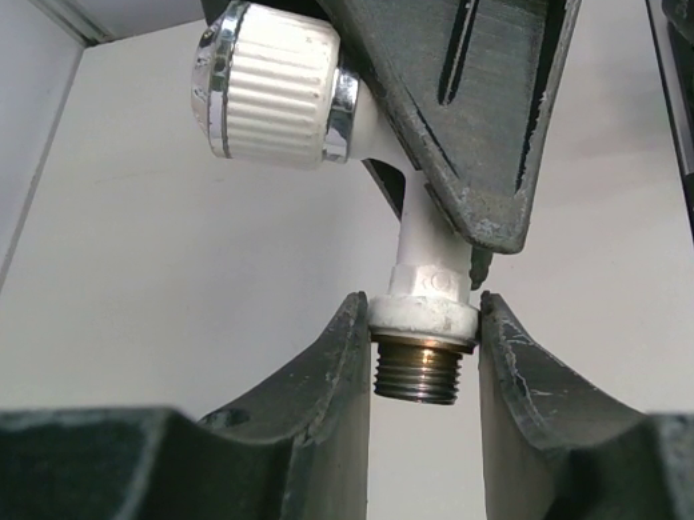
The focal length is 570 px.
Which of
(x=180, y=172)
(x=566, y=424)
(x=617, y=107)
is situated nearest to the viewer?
(x=566, y=424)

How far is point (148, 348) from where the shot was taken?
57.6 centimetres

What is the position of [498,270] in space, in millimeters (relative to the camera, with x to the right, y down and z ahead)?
(124, 8, 456)

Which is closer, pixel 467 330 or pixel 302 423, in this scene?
pixel 302 423

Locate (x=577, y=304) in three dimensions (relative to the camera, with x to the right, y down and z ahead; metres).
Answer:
(0.175, 0.034, 0.418)

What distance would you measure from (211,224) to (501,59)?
50.5cm

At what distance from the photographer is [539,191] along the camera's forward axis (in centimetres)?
46.6

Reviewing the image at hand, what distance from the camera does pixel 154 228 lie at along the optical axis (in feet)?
2.09

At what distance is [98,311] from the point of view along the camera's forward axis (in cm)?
62.4

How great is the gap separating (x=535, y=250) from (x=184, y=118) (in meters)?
0.44

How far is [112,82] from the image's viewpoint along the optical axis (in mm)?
773

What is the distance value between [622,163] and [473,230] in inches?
15.33

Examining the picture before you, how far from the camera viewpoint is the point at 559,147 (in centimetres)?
47.3

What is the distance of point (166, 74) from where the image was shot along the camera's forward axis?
73.4 cm

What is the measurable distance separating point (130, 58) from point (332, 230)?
42.6 centimetres

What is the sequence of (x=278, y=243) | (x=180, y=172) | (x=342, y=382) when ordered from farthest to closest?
(x=180, y=172)
(x=278, y=243)
(x=342, y=382)

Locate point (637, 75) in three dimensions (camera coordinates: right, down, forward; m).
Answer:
(0.255, -0.163, 0.467)

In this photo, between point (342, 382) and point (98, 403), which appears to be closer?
point (342, 382)

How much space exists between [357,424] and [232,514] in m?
0.05

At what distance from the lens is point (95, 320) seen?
0.62m

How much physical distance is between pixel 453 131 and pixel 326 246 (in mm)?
415

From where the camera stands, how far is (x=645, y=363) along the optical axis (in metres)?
0.38

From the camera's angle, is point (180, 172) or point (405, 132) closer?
point (405, 132)
